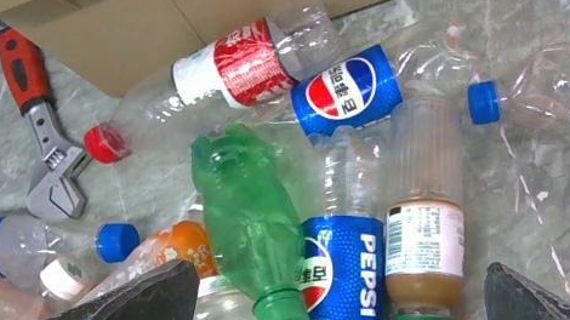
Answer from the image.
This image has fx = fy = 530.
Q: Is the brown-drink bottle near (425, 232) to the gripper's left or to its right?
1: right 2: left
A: 1
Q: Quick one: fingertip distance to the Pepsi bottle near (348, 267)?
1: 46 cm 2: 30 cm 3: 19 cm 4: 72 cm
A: 3
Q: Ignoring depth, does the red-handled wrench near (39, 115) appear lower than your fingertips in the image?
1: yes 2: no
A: 2
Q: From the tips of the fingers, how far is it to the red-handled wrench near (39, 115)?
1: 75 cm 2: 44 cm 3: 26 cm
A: 2
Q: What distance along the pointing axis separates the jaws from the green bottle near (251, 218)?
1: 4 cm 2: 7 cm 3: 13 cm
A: 3
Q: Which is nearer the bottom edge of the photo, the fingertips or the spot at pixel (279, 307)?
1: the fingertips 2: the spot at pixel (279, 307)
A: 2
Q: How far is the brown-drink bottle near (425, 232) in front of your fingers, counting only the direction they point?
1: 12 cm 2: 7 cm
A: 1
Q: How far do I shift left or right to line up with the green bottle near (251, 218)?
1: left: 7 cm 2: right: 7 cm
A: 1
